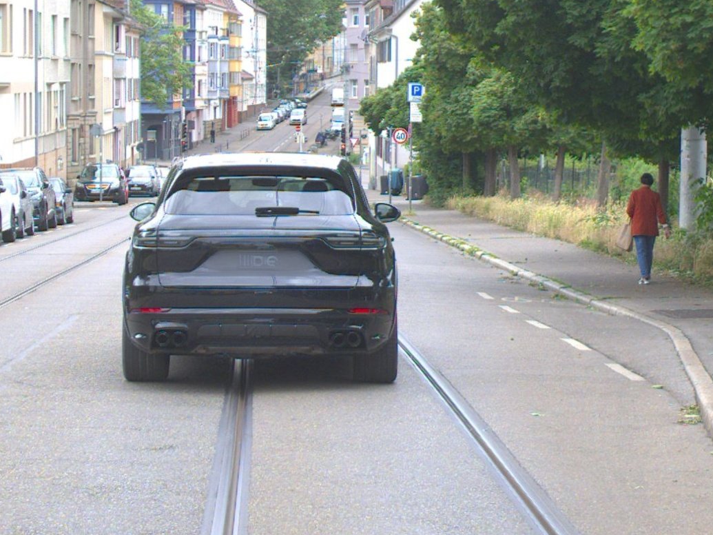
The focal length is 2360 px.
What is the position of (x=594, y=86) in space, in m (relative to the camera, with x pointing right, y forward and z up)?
(3.38, 33.54, 2.54)

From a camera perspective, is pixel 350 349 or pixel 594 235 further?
pixel 594 235

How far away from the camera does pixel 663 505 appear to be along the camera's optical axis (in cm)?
1152

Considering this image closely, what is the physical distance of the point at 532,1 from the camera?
30832 millimetres

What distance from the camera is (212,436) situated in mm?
14115

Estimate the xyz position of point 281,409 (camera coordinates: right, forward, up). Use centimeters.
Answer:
(-50, 1571, -94)

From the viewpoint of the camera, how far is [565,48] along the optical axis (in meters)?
31.7

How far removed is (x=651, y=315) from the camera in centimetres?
2672

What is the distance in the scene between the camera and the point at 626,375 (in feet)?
61.7

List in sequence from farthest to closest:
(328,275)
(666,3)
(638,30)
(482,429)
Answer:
(638,30), (666,3), (328,275), (482,429)

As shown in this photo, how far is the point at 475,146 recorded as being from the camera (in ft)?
235

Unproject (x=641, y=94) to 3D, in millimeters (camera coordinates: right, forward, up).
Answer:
(3914, 32546, 2366)

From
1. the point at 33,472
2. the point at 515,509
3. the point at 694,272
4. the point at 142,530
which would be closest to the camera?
the point at 142,530

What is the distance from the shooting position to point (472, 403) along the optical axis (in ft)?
53.1

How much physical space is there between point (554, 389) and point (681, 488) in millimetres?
5223

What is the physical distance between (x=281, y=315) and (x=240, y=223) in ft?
2.24

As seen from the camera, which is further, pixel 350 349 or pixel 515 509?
pixel 350 349

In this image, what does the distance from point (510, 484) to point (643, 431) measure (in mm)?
2916

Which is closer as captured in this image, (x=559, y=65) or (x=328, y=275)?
(x=328, y=275)

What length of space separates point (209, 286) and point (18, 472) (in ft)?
11.8

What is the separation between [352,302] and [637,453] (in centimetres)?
303

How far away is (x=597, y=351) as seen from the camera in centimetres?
2140

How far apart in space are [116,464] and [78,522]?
2006 mm
